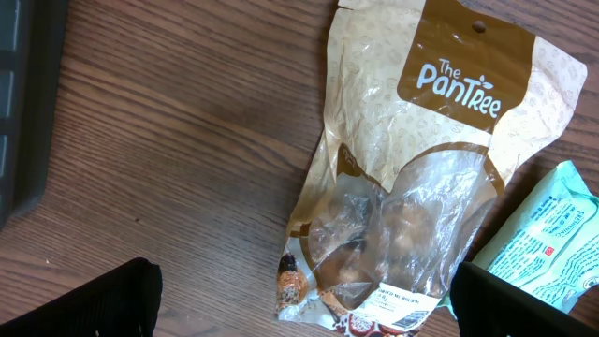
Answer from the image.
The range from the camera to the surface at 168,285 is 241 mm.
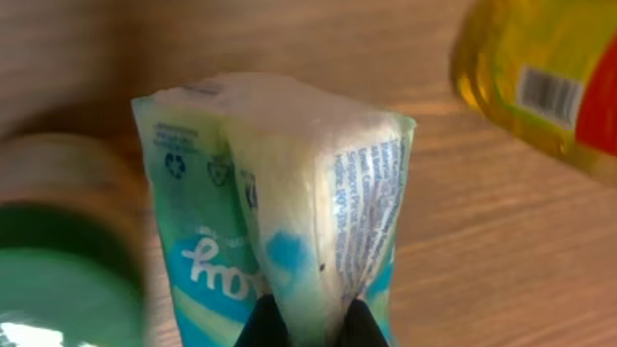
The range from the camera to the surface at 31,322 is 124 mm.
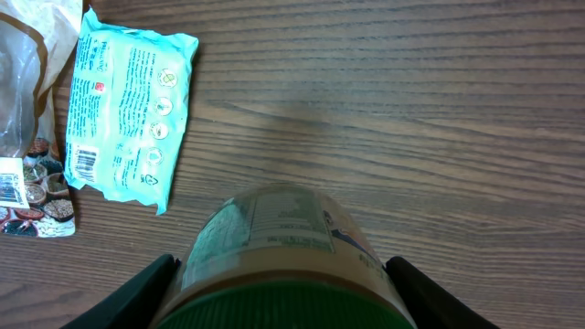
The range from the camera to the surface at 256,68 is 217 mm.
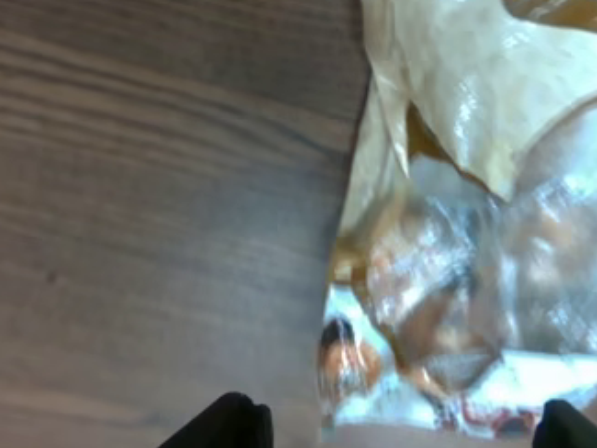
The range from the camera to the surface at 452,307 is 199 mm.
